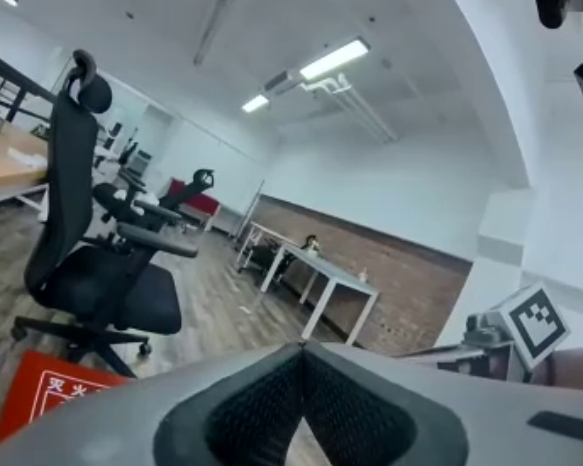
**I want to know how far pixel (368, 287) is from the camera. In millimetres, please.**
Around 2901 mm.

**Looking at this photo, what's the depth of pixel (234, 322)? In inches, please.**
About 84.9 in.

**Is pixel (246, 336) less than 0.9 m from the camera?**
no

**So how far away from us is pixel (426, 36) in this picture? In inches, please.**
Estimated at 80.2 in.

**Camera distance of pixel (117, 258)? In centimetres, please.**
The camera is 104.8 cm from pixel (117, 258).

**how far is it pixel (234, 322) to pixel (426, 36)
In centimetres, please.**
Straight line: 336.4 cm.

